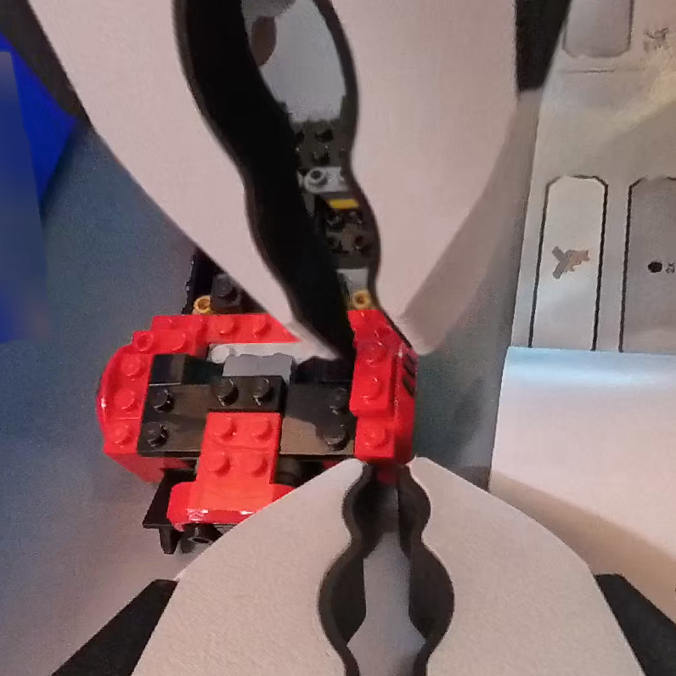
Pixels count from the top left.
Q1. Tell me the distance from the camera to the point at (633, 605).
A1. 81 mm

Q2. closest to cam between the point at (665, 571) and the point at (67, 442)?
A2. The point at (665, 571)

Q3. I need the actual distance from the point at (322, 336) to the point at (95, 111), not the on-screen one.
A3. 49 mm

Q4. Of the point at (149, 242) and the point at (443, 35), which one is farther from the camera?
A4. The point at (149, 242)

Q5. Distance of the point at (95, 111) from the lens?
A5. 114 mm

